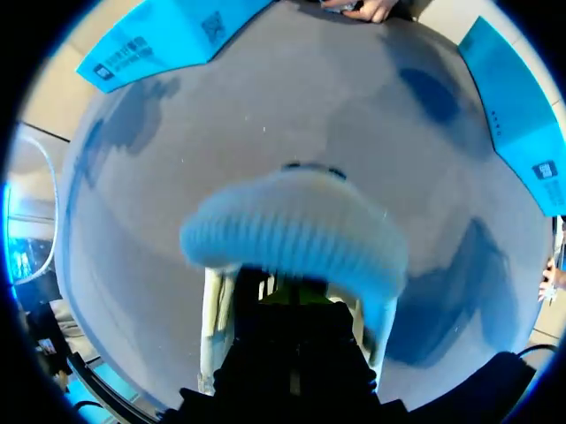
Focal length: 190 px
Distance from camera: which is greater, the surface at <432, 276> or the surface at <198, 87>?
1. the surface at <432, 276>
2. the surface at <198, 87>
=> 2
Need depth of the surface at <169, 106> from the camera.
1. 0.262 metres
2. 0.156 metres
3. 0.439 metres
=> 2
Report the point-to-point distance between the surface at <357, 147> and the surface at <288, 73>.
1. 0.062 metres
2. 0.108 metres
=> 2
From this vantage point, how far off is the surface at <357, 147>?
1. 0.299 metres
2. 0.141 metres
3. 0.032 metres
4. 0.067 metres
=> 2
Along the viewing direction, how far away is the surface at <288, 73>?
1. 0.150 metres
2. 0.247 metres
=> 1
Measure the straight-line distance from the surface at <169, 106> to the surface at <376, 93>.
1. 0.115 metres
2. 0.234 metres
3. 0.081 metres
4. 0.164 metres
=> 2
